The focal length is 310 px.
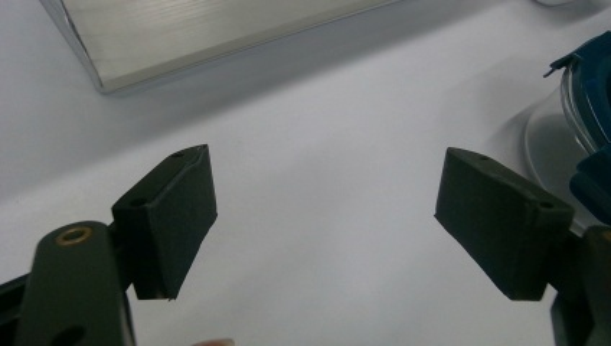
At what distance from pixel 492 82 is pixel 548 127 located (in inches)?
2.32

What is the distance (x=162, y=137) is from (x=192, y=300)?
103 mm

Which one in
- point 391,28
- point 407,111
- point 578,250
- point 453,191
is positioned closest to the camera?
point 578,250

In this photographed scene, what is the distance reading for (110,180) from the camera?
0.18 meters

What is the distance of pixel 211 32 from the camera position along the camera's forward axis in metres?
0.23

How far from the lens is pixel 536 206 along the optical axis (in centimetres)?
7.2

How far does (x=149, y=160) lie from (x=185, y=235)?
0.13 m

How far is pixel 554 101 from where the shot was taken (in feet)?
0.90

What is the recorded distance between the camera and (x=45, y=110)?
0.20 metres

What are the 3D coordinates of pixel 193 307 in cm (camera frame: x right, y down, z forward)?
(-5.8, 7.0, 16.1)

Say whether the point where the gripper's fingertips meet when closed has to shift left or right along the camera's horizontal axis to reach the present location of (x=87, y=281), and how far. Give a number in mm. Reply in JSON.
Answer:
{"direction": "left", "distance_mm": 45}

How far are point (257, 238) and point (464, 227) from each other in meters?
0.12

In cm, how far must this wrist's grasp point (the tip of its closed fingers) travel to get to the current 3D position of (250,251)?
9.4

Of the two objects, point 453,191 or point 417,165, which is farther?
point 417,165

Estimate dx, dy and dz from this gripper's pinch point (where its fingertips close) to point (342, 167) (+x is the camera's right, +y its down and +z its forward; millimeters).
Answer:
(20, 1, 106)

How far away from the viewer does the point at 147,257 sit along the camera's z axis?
0.07 m

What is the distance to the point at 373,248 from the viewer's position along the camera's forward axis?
0.19 metres

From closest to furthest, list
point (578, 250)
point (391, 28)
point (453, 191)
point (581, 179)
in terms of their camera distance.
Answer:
point (578, 250)
point (453, 191)
point (581, 179)
point (391, 28)

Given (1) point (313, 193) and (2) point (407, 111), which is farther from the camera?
(2) point (407, 111)

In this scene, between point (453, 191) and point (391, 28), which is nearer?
point (453, 191)

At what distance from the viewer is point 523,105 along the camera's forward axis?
27.1 cm

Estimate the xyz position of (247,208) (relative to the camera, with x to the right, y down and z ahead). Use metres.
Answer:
(-0.036, 0.021, 0.190)

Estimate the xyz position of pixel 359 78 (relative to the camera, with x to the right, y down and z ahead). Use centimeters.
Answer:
(4.4, -7.7, 25.4)

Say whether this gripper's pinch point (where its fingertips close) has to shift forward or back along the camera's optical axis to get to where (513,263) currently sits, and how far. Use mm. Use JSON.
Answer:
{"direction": "back", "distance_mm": 30}

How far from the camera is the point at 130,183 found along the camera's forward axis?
0.606ft

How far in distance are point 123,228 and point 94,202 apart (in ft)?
0.43

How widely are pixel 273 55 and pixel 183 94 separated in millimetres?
77
